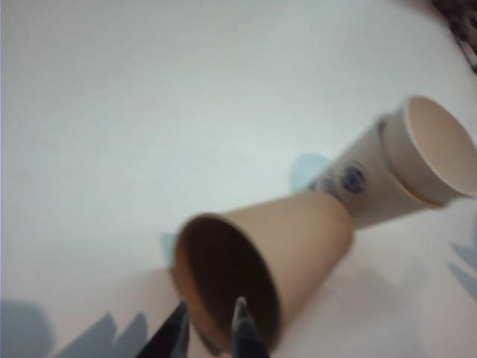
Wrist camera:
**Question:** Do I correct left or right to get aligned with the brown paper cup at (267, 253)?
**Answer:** right

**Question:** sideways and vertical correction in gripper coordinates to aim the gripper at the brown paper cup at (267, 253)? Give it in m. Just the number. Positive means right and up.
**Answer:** [0.019, -0.023]

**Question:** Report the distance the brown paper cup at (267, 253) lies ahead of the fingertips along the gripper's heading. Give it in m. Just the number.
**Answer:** 0.052

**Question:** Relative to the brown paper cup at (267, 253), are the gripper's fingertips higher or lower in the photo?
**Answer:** lower

